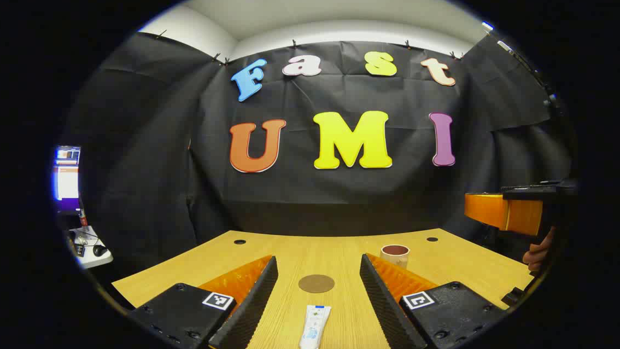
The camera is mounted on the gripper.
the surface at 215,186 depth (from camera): 75.9 cm
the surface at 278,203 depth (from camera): 74.8 cm
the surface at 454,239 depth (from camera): 49.9 cm
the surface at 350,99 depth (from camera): 77.3 cm
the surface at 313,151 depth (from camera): 76.8 cm
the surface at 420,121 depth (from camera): 71.8 cm
